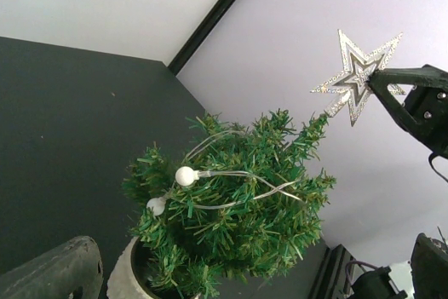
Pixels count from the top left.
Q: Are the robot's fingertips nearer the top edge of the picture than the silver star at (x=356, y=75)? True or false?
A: False.
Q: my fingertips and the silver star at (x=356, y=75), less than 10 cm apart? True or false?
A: False.
